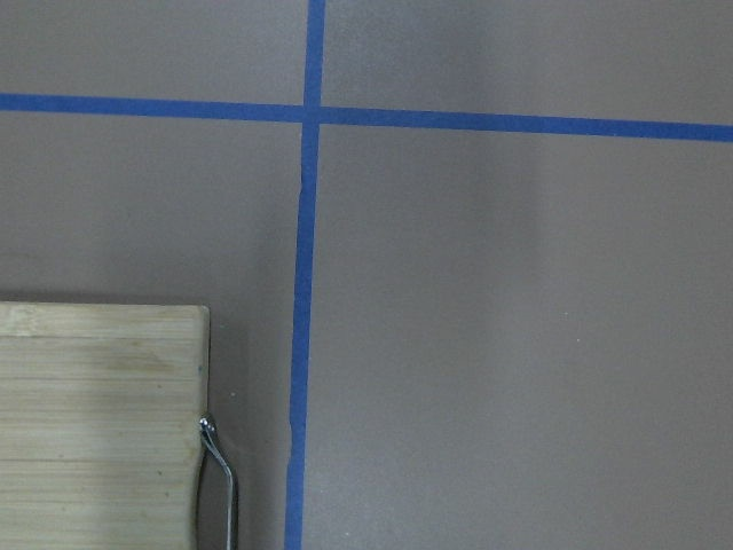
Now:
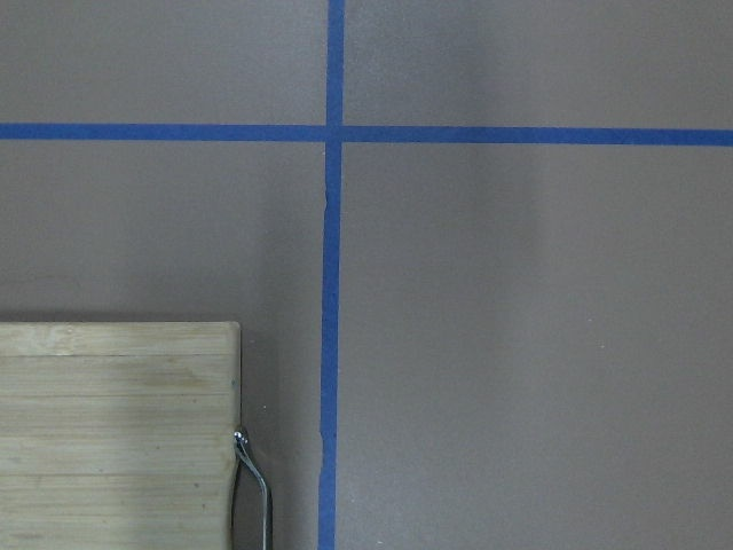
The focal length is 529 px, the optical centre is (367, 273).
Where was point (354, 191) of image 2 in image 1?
[331, 175]
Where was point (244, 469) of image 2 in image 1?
[210, 457]
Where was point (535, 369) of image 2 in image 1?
[510, 362]
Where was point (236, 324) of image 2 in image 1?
[205, 309]
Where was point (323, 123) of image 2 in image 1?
[301, 103]
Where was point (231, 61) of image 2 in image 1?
[207, 35]
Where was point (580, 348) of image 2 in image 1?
[556, 342]
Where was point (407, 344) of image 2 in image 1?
[381, 333]
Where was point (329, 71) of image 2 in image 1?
[308, 50]
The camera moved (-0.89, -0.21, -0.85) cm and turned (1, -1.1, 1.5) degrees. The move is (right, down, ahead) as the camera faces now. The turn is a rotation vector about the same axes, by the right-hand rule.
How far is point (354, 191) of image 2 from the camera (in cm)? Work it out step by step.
In image 1: (331, 175)
Lens distortion: small
Corrected for the turn = (331, 175) rotated by (-1, 1.1, -1.5) degrees = (339, 185)
Disparity in x = 339 - 354 = -15 px
Pixels from centre = 339 - 367 = -28 px
Depth = (focal length * move right - pixels from centre * move ahead) / disparity = (529 * (-0.89) - (-28) * (-0.85)) / (-15) = (-470.81 - 23.8) / (-15) = -494.61 / (-15) = 33.0 cm
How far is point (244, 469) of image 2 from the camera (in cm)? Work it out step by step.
In image 1: (210, 457)
Lens distortion: small
Corrected for the turn = (210, 457) rotated by (-1, 1.1, -1.5) degrees = (225, 470)
Disparity in x = 225 - 244 = -19 px
Pixels from centre = 225 - 367 = -142 px
Depth = (focal length * move right - pixels from centre * move ahead) / disparity = (529 * (-0.89) - (-142) * (-0.85)) / (-19) = (-470.81 - 120.7) / (-19) = -591.51 / (-19) = 31.1 cm
